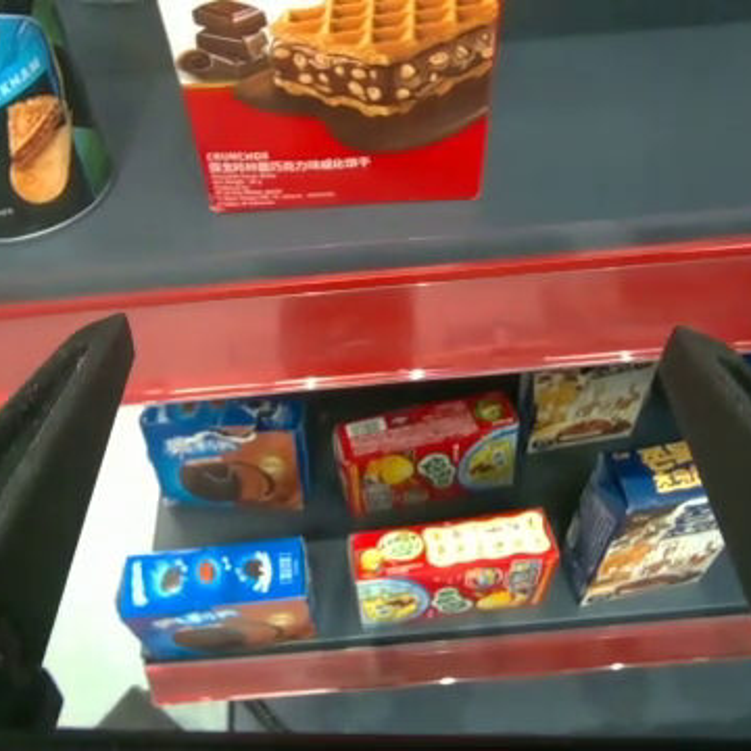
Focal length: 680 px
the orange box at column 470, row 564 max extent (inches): 5.6
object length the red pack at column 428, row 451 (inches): 5.8
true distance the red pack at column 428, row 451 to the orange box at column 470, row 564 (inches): 4.5
